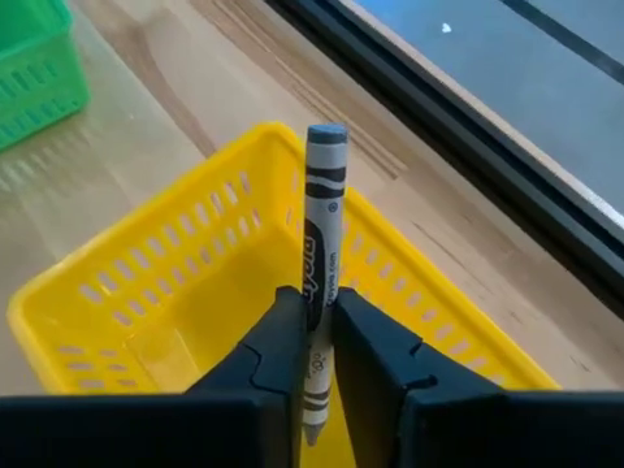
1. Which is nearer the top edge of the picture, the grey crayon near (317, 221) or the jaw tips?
The grey crayon near (317, 221)
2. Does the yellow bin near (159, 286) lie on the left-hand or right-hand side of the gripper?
Left
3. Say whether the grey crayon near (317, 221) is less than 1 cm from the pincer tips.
No
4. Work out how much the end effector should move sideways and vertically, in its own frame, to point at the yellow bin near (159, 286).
Left: 6.2 cm / down: 2.6 cm
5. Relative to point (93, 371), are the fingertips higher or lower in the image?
Higher
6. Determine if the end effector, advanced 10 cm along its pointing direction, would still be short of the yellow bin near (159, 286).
No
